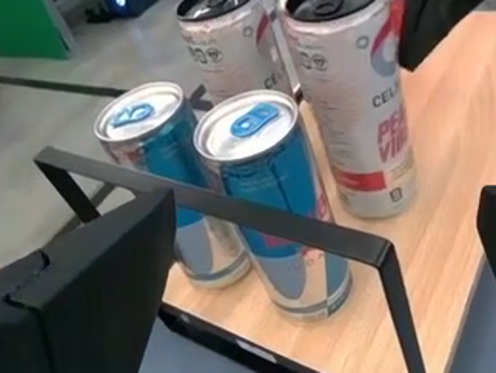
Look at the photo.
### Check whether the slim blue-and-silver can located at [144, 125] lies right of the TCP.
no

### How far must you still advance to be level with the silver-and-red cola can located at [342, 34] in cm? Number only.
16.3

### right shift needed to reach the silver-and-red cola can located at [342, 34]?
yes

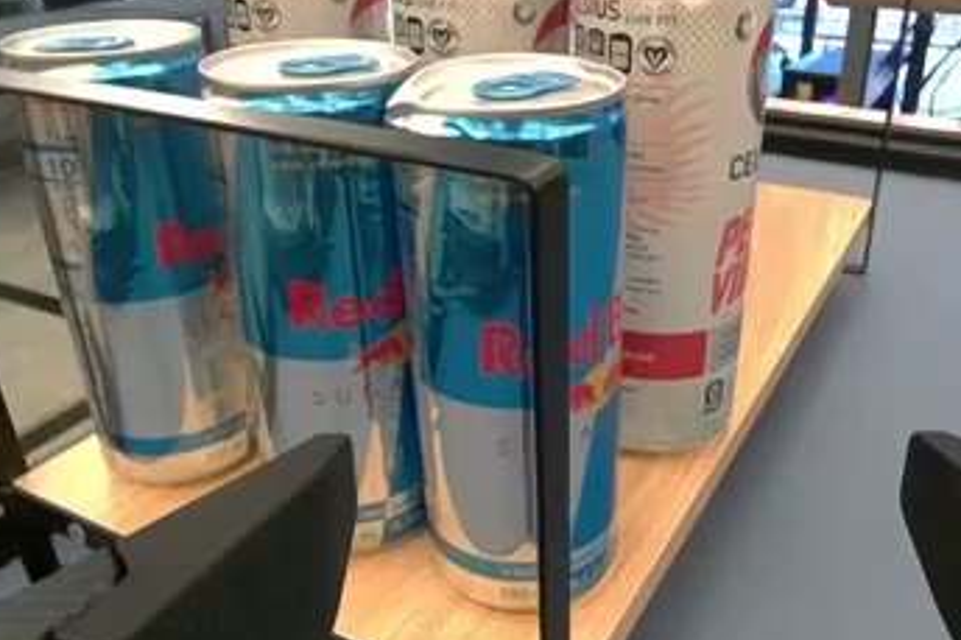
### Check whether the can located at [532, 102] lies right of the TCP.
no

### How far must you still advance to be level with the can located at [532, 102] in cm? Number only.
10.1

